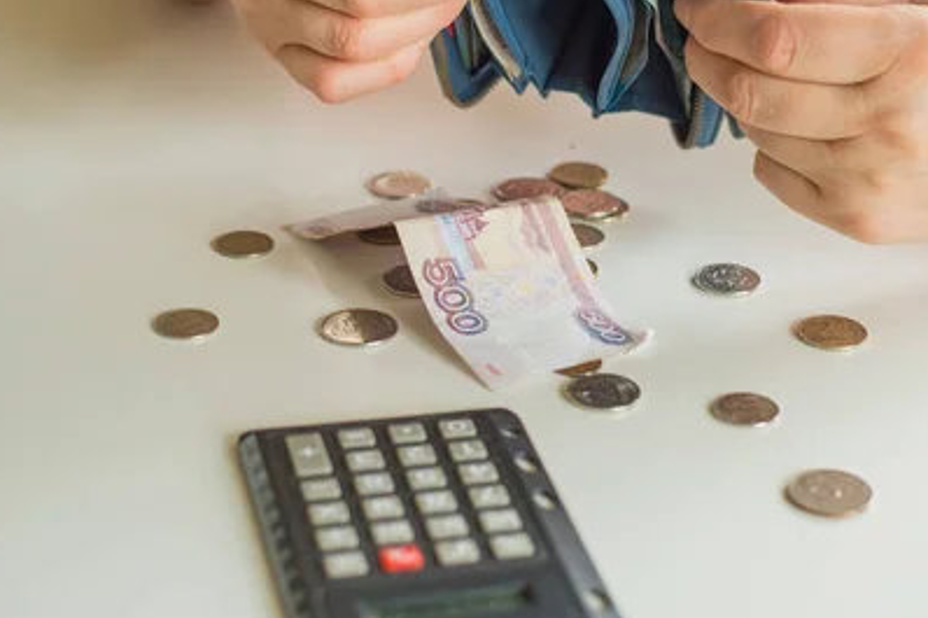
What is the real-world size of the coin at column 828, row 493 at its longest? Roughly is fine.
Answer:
approximately 2 cm
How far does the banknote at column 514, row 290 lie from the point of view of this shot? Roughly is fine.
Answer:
approximately 70 cm
